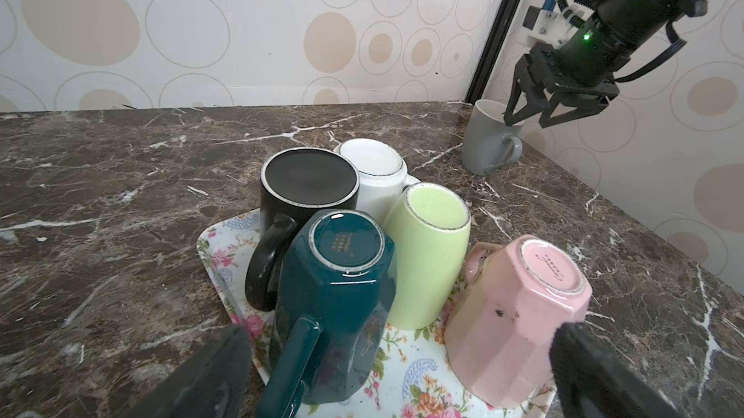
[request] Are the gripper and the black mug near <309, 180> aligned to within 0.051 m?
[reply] no
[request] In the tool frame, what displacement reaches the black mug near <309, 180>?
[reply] 0.073 m left, then 0.035 m down, then 0.157 m forward
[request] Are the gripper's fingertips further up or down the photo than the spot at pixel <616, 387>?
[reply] up
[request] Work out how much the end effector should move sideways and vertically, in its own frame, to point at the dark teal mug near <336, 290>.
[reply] 0.034 m left, then 0.045 m down
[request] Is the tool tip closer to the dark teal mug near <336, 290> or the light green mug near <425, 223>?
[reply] dark teal mug
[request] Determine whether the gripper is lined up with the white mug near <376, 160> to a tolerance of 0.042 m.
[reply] no
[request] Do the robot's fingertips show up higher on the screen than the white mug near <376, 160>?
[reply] no
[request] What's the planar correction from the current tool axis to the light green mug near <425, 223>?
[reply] 0.020 m right, then 0.053 m down
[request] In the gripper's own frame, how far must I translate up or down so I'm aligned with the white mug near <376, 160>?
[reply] 0.054 m down
